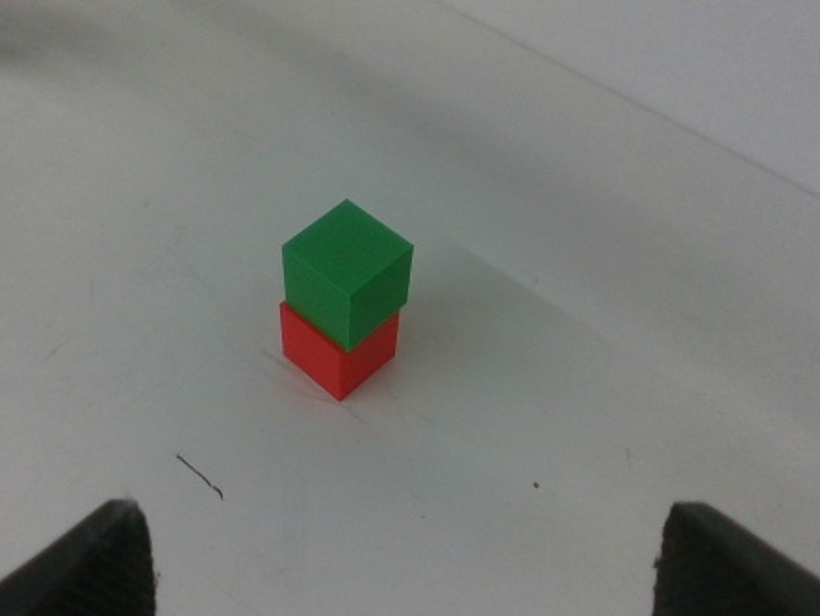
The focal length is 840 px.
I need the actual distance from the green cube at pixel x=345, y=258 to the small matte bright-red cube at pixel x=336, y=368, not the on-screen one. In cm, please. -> 7.7
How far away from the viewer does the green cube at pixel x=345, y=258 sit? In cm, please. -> 43.5
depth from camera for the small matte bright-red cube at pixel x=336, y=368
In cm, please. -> 48.4
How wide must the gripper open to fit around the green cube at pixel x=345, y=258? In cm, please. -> 7.2
